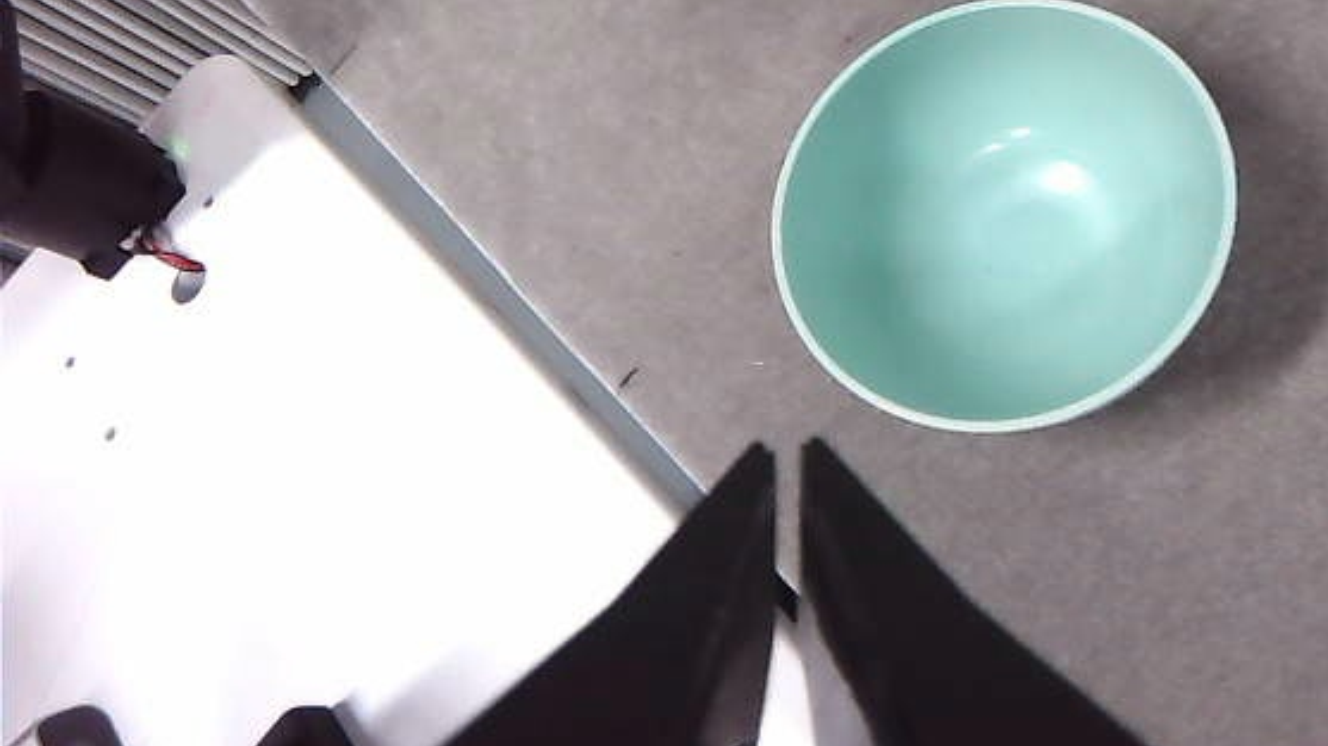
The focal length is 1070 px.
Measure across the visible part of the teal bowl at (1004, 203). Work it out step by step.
Actual size ≈ 12.9 cm
Edge pixels: (773, 214), (1233, 214)
Size in pixels = 1233 − 773 = 460 px
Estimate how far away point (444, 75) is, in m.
0.449
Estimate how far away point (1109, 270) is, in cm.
31.5
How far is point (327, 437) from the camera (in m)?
0.406
